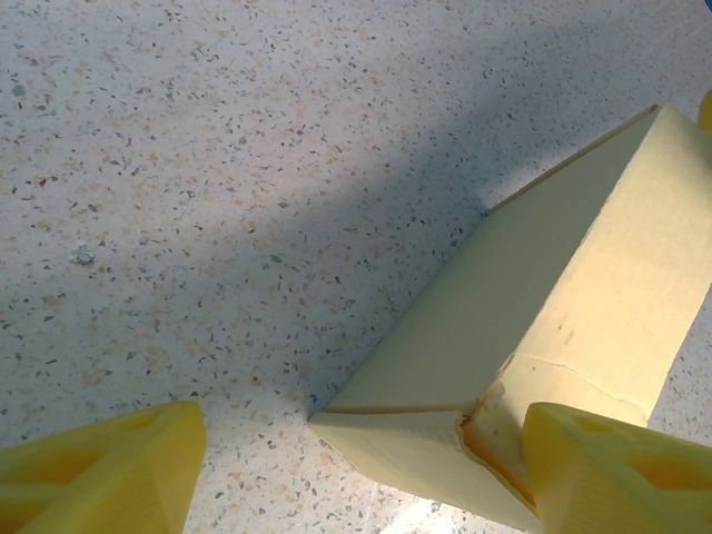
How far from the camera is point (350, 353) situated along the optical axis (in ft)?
0.627

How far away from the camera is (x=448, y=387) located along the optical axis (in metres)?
0.109

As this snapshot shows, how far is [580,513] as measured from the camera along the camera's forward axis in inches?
2.78

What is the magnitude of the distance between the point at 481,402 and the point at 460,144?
195mm

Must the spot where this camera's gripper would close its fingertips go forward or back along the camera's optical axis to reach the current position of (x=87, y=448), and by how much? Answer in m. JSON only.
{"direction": "back", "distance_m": 0.023}

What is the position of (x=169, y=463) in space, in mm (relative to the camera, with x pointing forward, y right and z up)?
(79, -34, -36)

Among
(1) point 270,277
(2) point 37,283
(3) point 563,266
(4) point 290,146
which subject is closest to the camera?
(3) point 563,266

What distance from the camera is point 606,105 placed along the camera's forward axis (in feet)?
1.094

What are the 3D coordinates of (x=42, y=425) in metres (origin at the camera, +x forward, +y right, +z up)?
(0.141, -0.103, -0.052)

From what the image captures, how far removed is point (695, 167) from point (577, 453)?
0.128 meters

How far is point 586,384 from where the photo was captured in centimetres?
10.3

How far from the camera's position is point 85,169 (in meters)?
0.168

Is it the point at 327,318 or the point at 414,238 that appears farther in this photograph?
the point at 414,238

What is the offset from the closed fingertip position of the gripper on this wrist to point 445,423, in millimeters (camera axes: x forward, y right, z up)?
(3, 19, -1)

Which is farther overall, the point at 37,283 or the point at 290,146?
the point at 290,146

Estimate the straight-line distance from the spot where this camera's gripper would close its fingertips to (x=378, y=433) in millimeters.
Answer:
33

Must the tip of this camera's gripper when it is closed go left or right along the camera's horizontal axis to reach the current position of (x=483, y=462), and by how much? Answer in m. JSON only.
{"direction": "right", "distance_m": 0.026}

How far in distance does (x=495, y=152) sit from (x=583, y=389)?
19.4 centimetres

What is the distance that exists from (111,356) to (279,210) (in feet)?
0.292

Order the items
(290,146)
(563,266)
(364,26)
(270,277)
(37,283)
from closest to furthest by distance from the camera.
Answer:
(563,266), (37,283), (270,277), (290,146), (364,26)

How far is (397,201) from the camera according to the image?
0.738 feet

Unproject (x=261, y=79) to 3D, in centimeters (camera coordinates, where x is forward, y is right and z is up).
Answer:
(21.3, -4.6, 9.2)

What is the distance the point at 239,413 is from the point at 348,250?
86 mm

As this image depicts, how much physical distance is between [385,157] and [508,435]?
16.7cm

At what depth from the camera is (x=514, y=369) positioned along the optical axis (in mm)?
98

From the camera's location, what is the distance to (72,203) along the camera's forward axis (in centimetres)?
16.3
